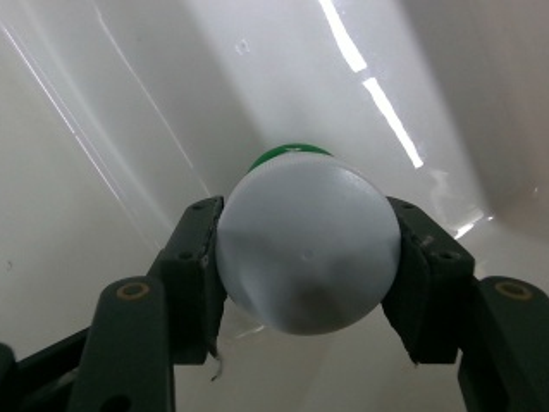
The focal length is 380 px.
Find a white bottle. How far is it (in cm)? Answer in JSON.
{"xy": [305, 247], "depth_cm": 8.2}
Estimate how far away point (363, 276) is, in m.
0.082
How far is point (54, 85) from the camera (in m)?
0.144
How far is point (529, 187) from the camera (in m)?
0.142
